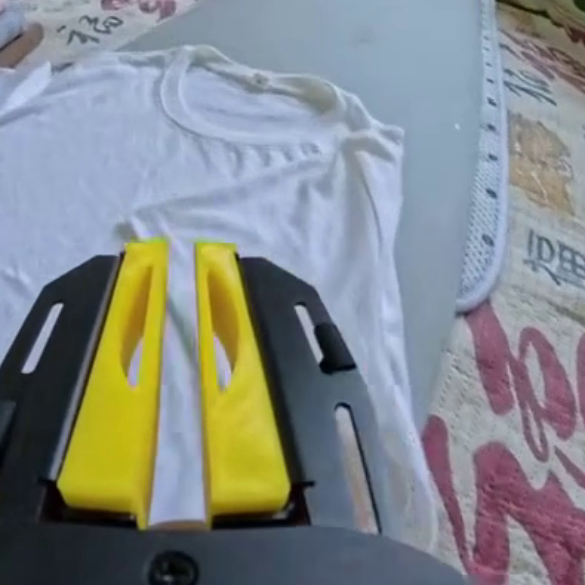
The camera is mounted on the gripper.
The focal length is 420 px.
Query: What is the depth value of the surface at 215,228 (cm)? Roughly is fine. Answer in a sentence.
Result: Relative to the camera, the surface at 215,228 sits at a depth of 35 centimetres.
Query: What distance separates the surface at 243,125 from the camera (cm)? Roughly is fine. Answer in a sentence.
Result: The range from the camera to the surface at 243,125 is 44 centimetres.
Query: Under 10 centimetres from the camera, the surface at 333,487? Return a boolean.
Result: True
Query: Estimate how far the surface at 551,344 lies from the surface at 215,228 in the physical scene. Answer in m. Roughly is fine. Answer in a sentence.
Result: A straight line from the surface at 215,228 to the surface at 551,344 would be 0.32 metres long.
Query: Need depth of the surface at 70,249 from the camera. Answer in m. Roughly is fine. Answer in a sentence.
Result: Relative to the camera, the surface at 70,249 sits at a depth of 0.31 metres.
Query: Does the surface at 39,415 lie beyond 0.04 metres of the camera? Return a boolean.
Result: True
